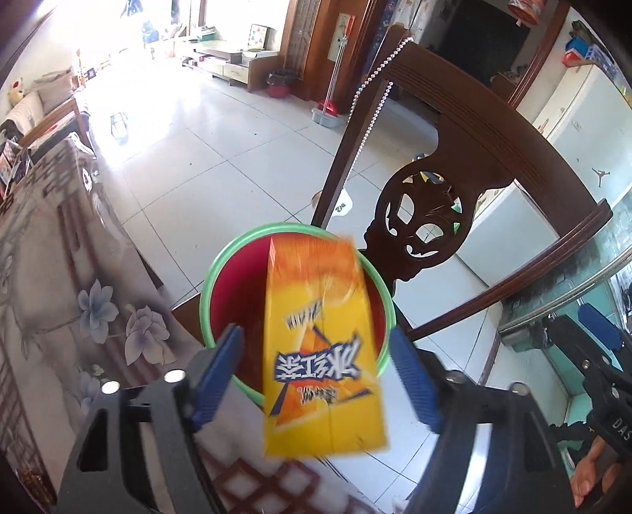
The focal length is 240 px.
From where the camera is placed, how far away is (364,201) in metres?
1.342

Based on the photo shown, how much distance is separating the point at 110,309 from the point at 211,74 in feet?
10.239

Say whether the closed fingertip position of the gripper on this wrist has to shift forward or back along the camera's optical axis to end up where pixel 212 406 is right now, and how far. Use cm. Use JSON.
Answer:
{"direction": "back", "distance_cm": 5.9}

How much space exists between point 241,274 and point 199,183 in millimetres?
1117

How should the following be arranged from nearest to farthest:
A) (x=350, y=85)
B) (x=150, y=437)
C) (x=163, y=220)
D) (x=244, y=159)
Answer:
(x=150, y=437), (x=163, y=220), (x=244, y=159), (x=350, y=85)

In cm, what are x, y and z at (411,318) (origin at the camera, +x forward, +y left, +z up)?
(104.8, -44.1, -23.9)

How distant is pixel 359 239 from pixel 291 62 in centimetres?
187.1

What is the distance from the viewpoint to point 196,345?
189mm

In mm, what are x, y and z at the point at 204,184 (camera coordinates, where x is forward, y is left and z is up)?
(1179, 615, 452)

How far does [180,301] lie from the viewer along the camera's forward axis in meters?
0.869

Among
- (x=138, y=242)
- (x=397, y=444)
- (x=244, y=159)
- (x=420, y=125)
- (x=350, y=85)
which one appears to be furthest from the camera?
(x=420, y=125)

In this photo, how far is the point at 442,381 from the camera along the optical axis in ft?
0.227

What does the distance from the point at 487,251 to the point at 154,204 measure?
185.4 cm

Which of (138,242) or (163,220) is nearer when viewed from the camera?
(138,242)

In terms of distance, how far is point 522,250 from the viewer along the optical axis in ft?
3.125

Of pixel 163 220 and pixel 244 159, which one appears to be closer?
pixel 163 220

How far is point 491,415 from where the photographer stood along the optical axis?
0.052 metres

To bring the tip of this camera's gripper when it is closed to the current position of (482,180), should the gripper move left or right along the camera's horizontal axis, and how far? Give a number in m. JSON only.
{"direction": "right", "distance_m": 0.234}

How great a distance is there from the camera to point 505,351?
1.059m

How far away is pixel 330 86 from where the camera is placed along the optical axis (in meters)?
1.405

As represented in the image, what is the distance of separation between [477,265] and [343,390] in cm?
147.7

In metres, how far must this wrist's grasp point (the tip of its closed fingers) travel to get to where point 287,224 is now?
0.222

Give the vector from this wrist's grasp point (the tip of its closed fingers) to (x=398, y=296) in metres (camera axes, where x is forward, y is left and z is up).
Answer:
(0.958, -0.387, -0.105)

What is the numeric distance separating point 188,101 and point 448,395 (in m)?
2.544

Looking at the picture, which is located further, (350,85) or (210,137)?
(350,85)

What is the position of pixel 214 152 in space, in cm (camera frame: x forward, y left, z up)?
(132.3, 64.3, 72.4)

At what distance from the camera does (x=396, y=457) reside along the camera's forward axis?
2.350ft
